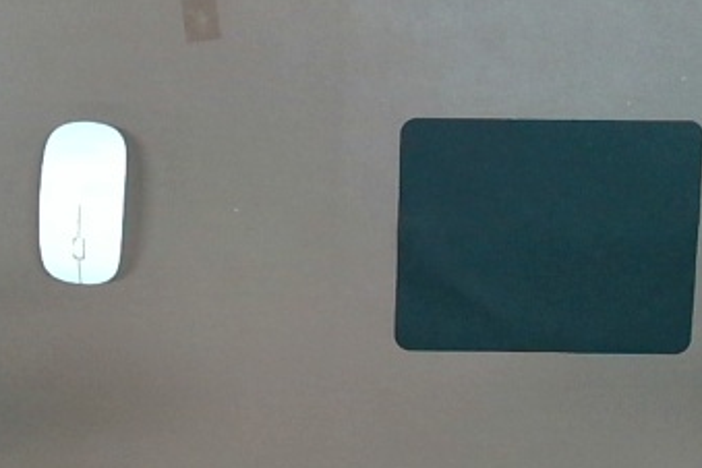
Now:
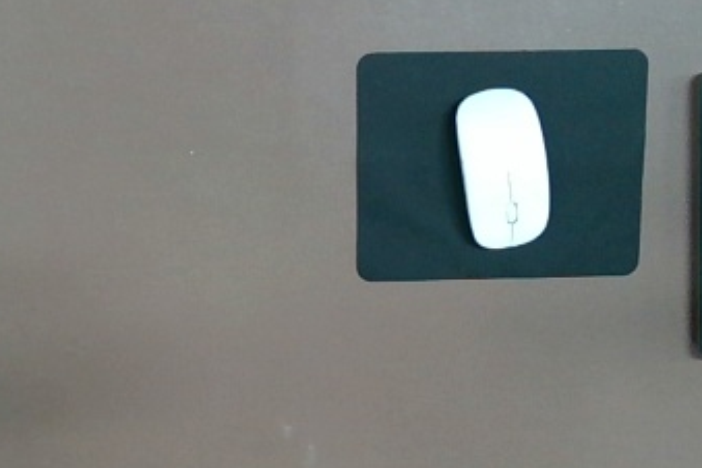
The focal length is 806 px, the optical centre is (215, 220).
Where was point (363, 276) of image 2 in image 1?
[402, 344]
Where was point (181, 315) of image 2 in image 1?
[215, 373]
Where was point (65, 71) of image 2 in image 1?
[111, 123]
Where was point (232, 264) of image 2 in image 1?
[270, 323]
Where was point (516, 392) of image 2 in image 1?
out of view
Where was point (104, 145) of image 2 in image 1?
[146, 198]
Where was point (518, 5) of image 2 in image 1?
[574, 75]
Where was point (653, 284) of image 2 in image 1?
out of view
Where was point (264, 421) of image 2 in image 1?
out of view
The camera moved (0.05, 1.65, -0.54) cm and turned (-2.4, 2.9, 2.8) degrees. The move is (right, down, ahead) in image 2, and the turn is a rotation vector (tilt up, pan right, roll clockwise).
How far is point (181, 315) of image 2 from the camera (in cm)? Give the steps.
In image 1: (215, 373)
Lens distortion: small
Without the rotation = (215, 373) rotated by (2.4, -2.9, -2.8) degrees = (181, 339)
Shift in y = 339 - 315 = 24 px
Pixels from centre = 339 - 220 = 119 px
Depth = (focal length * move down - pixels from centre * move ahead) / shift = (806 * 1.65 - 119 * (-0.54)) / 24 = (1329.9 - (-64.26)) / 24 = 1394.16 / 24 = 58.1 cm
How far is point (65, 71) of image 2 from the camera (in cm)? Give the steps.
In image 1: (111, 123)
Lens distortion: small
Without the rotation = (111, 123) rotated by (2.4, -2.9, -2.8) degrees = (63, 94)
Shift in y = 94 - 71 = 23 px
Pixels from centre = 94 - 220 = -126 px
Depth = (focal length * move down - pixels from centre * move ahead) / shift = (806 * 1.65 - (-126) * (-0.54)) / 23 = (1329.9 - 68.04) / 23 = 1261.86 / 23 = 54.9 cm
